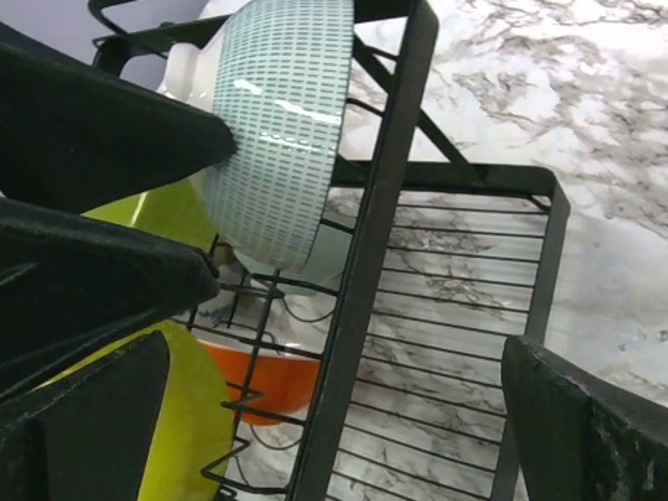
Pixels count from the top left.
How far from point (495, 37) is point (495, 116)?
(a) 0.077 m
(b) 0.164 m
a
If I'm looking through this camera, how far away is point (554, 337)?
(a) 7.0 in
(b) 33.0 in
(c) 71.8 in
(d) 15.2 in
d
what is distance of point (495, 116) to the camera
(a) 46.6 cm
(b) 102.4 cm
a
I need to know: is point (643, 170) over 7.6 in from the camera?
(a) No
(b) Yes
b
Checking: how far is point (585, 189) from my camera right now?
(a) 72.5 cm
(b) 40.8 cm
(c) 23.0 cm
b
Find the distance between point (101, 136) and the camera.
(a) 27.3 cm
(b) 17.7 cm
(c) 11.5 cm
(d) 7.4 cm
b
